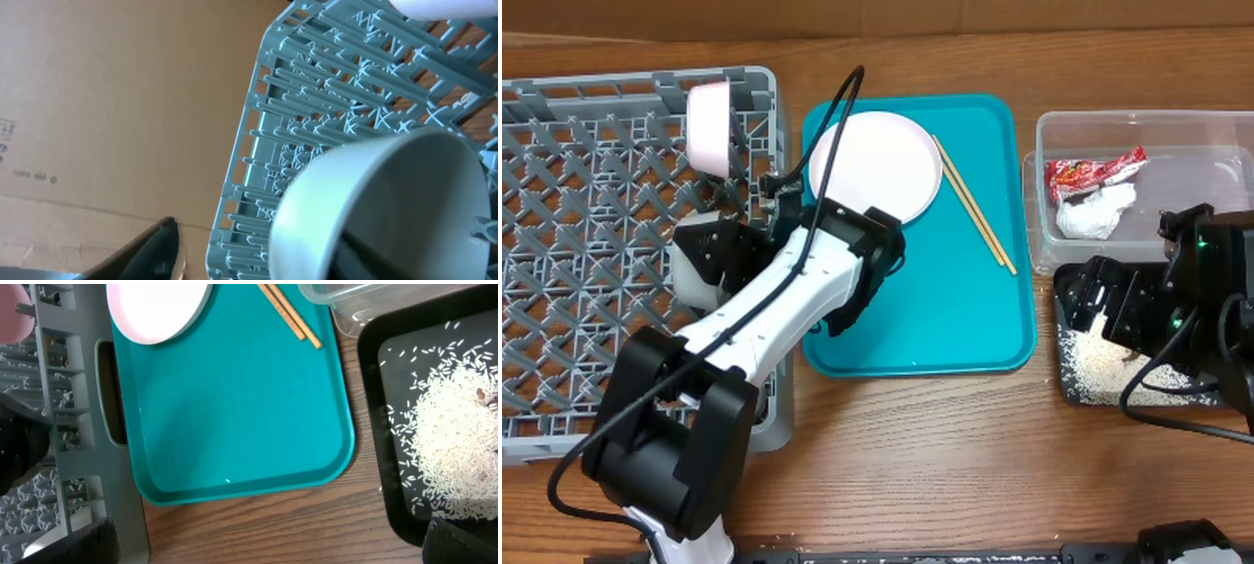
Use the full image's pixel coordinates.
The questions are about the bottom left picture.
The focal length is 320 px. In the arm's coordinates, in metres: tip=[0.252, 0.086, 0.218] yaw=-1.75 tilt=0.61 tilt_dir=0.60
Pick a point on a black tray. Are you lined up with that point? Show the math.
Black tray: pixel (390, 499)
Where the gripper would land if it went straight down: (376, 457)
Offset right in the image ≈ 0.012 m
Offset up in the image ≈ -0.037 m
Image right, in the arm's axes = (cos(yaw), sin(yaw)) = (cos(-1.75), sin(-1.75)) = (-0.178, -0.984)
Image up, in the arm's axes = (-sin(yaw), cos(yaw)) = (0.984, -0.178)
Move = offset right × image right + offset up × image up = 0.012 × (-0.178, -0.984) + (-0.037) × (0.984, -0.178) = (-0.039, -0.005) m
Target = tip + move = (0.252, 0.086) + (-0.039, -0.005) = (0.213, 0.081) m
Distance to move = √((-0.039)² + (-0.005)²) = 0.039 m
Lined up (within 0.02 m)? 0.039 ≥ 0.02, so no
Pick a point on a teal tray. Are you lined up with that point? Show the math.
Teal tray: pixel (243, 411)
Where the gripper would land if it went straight down: (376, 457)
Offset right in the image ≈ -0.148 m
Offset up in the image ≈ 0.042 m
Image right, in the arm's axes = (cos(yaw), sin(yaw)) = (cos(-1.75), sin(-1.75)) = (-0.178, -0.984)
Image up, in the arm's axes = (-sin(yaw), cos(yaw)) = (0.984, -0.178)
Move = offset right × image right + offset up × image up = -0.148 × (-0.178, -0.984) + 0.042 × (0.984, -0.178) = (0.068, 0.138) m
Target = tip + move = (0.252, 0.086) + (0.068, 0.138) = (0.320, 0.224) m
Distance to move = √(0.068² + 0.138²) = 0.154 m
Lined up (within 0.02 m)? 0.154 ≥ 0.02, so no
